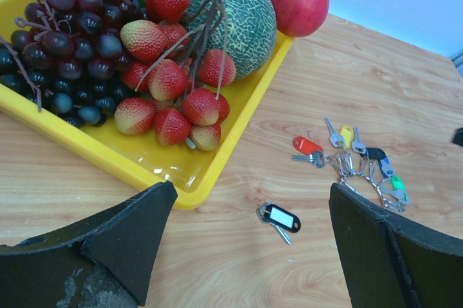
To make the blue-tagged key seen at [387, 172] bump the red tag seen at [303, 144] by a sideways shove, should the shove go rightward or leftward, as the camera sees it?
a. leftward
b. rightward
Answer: a
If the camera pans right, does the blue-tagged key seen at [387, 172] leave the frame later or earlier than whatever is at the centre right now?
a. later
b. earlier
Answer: a
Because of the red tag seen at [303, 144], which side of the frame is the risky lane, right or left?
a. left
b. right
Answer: b
